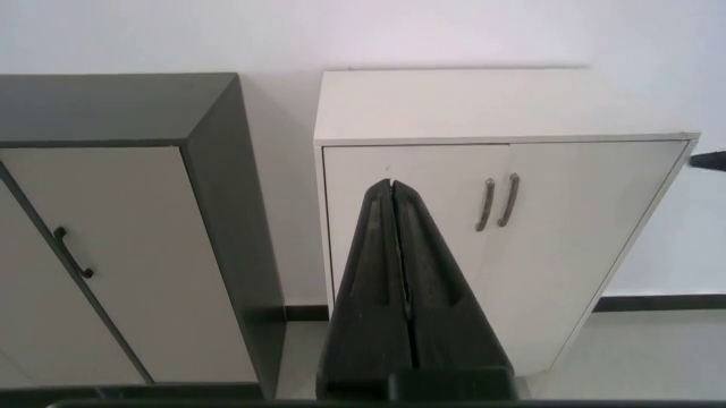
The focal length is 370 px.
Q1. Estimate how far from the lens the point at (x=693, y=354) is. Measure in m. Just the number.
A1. 1.086

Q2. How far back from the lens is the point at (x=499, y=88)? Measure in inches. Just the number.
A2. 24.9

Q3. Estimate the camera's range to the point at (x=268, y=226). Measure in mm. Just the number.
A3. 920

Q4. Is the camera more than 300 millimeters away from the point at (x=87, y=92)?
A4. Yes

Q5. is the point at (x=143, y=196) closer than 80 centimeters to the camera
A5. Yes

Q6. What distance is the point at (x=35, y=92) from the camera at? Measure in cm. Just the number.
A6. 63.0

